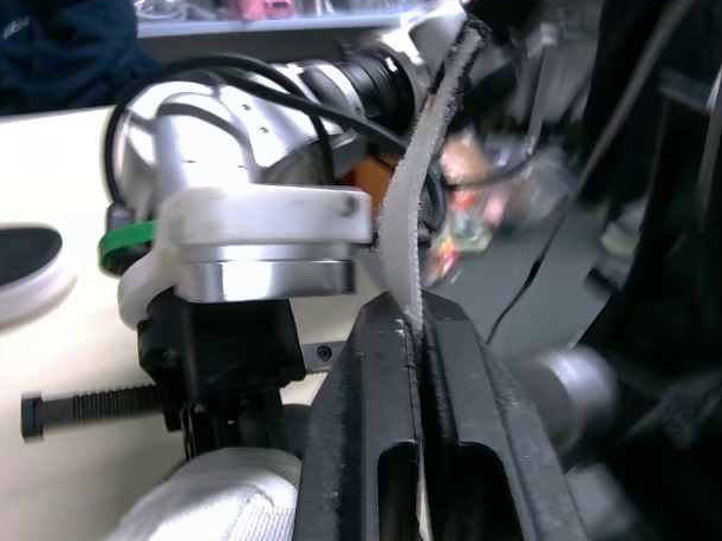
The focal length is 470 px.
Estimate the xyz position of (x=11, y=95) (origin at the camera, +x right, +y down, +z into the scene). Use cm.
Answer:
(-61.1, -30.7, 80.2)

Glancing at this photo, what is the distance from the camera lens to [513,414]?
6.5cm

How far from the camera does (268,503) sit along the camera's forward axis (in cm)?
12.5

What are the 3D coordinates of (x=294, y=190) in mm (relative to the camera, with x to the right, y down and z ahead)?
(-16, -19, 113)

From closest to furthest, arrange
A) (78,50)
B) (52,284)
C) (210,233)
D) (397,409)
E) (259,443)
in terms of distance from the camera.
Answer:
(397,409) → (210,233) → (259,443) → (52,284) → (78,50)

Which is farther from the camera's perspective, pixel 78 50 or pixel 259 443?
pixel 78 50

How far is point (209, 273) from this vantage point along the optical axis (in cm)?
11.2

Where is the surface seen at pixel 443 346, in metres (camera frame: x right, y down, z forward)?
(0.013, 0.012, 0.072)

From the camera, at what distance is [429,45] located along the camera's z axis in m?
0.270

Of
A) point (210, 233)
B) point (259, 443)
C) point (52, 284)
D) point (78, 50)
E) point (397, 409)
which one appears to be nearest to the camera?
point (397, 409)

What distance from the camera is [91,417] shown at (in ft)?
0.479

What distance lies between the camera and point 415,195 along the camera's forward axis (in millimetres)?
84

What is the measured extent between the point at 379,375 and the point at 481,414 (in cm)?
1.5

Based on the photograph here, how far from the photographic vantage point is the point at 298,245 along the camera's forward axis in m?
0.115

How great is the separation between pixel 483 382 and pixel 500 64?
241 mm

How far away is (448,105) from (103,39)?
0.967 m

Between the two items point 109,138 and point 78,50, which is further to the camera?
point 78,50

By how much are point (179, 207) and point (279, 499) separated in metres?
0.082

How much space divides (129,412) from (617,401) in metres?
0.325

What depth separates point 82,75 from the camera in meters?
0.822

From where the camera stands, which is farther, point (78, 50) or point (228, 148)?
point (78, 50)

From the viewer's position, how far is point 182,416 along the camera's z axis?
0.165m

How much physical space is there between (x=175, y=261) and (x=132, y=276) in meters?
0.037
